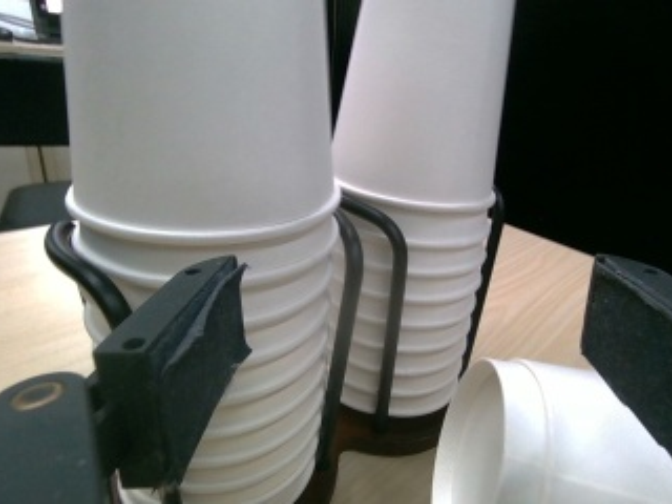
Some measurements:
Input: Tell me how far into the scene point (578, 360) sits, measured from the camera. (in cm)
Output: 32.2
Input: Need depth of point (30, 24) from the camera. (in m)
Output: 1.595
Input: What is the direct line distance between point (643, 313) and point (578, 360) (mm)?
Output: 281
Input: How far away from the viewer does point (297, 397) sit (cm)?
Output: 17.4
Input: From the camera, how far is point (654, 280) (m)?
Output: 0.083
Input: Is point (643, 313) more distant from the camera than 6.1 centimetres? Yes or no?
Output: Yes
